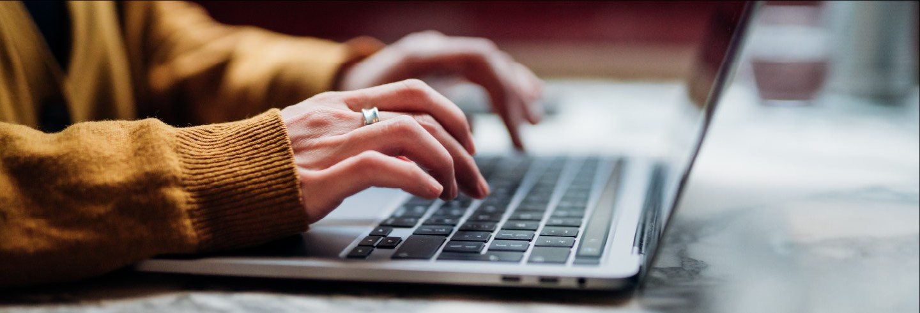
Depth to the laptop keyboard at (504, 217), please. No need to be exact.
48 centimetres

please estimate depth for the ribbed cuff at (240, 183)
No need to be exact.
43 centimetres

